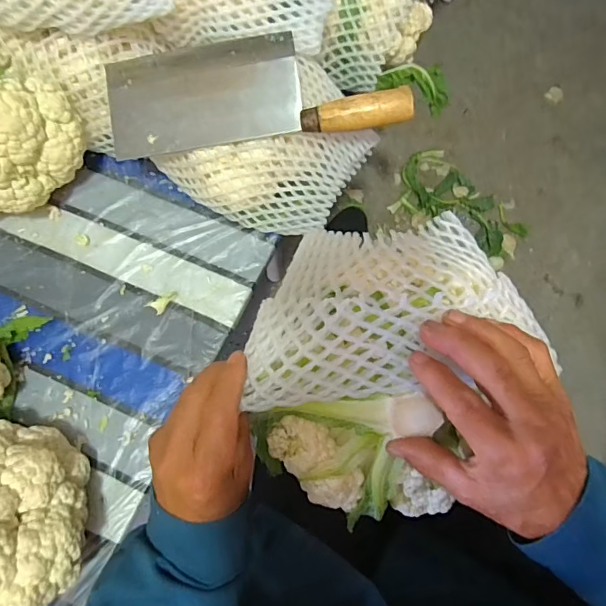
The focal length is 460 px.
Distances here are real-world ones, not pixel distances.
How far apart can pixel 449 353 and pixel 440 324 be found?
19 mm

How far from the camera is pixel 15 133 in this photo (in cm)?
40.9

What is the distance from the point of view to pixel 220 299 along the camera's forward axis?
19.20 inches

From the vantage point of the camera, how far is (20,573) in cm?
32.1

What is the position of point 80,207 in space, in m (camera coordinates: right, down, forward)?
(-0.252, -0.108, 0.515)

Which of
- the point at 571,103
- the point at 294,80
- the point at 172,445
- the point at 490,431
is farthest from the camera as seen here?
the point at 571,103

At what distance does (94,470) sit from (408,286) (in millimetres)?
341

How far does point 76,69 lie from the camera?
44.5 centimetres

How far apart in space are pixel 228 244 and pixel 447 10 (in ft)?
3.541

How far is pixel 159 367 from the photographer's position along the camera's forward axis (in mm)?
465

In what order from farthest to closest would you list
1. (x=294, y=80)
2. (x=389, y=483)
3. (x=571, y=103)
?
1. (x=571, y=103)
2. (x=294, y=80)
3. (x=389, y=483)

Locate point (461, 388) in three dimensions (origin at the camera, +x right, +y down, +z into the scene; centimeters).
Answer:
(9.5, 5.1, 27.4)

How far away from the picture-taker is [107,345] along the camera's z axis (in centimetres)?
47.1

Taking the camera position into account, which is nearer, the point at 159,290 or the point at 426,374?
the point at 426,374

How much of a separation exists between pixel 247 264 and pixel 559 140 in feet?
3.114

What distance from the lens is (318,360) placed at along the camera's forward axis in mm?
304

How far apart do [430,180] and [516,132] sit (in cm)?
26.9

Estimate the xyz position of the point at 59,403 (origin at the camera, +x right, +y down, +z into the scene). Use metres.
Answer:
(-0.241, 0.099, 0.452)

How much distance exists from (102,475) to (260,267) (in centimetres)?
25.6

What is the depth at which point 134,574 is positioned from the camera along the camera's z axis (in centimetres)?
29.8

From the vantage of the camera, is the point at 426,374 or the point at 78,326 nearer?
the point at 426,374

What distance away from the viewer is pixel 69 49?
1.442ft

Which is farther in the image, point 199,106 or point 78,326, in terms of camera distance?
point 78,326
